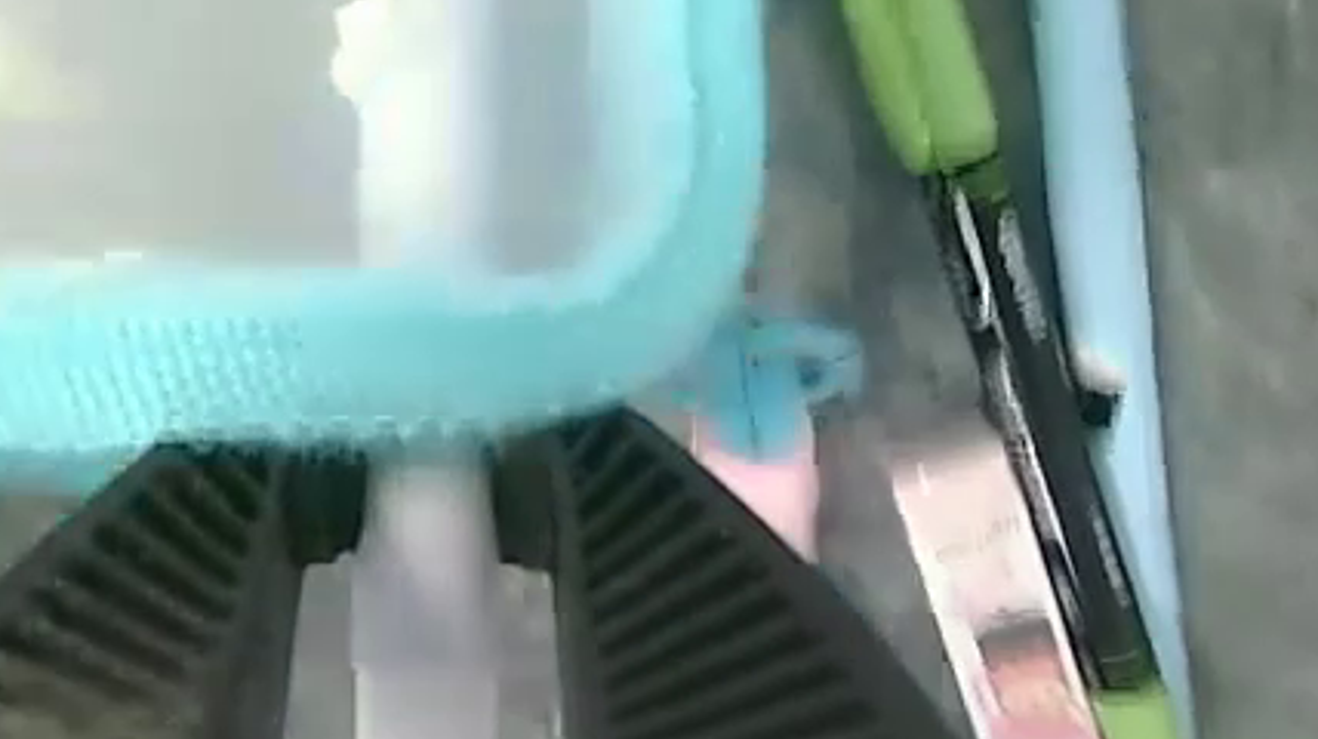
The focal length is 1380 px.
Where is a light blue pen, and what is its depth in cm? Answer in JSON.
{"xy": [1103, 263], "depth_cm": 18.4}
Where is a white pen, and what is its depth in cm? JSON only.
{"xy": [426, 691], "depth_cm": 13.0}
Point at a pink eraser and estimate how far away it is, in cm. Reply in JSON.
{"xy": [990, 635], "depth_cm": 18.6}
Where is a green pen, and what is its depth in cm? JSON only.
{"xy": [983, 327], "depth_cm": 18.4}
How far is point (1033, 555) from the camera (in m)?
0.18
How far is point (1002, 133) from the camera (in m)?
0.19
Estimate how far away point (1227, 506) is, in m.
0.20
